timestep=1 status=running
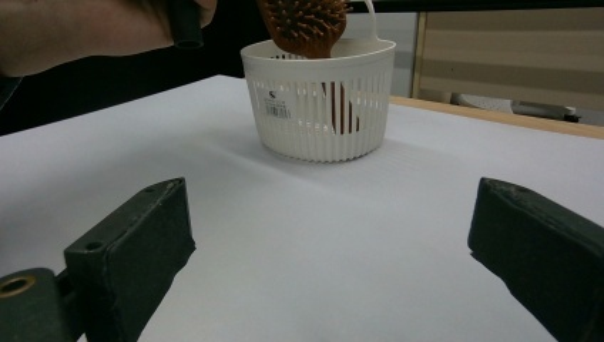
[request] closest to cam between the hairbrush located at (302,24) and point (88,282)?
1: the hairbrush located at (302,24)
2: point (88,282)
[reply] 2: point (88,282)
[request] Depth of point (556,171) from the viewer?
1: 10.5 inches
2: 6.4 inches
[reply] 1: 10.5 inches
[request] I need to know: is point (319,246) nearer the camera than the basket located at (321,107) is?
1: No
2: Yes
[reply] 2: Yes
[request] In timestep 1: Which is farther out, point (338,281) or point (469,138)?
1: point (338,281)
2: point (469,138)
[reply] 2: point (469,138)
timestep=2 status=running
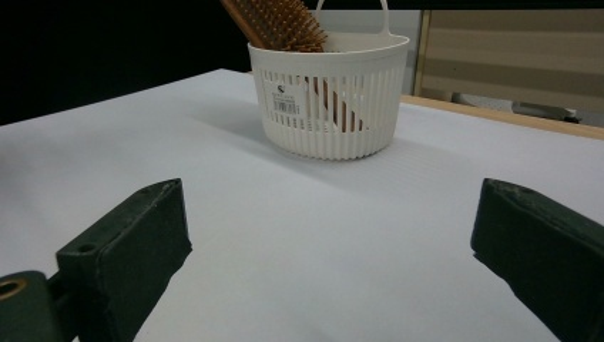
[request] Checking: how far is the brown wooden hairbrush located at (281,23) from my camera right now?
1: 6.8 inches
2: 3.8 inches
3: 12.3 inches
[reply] 3: 12.3 inches
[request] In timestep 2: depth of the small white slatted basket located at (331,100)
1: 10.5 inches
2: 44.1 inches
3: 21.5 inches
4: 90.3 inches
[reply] 1: 10.5 inches
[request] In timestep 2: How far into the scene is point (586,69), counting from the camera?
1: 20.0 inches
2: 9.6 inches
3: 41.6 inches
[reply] 3: 41.6 inches
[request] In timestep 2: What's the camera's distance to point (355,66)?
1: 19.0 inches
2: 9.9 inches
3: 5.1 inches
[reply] 2: 9.9 inches
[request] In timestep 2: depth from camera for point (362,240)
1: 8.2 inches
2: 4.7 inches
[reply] 1: 8.2 inches
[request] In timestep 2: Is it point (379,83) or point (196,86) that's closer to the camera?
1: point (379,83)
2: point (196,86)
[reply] 1: point (379,83)
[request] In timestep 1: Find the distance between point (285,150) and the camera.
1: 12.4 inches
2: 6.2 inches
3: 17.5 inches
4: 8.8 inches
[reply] 1: 12.4 inches
